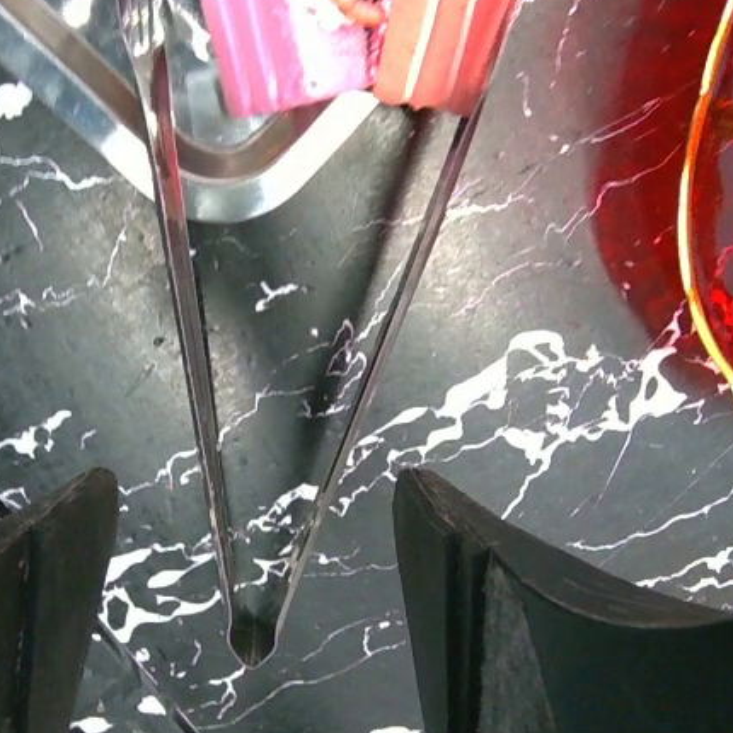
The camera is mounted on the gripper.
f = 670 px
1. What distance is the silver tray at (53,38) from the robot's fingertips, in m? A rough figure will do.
0.14
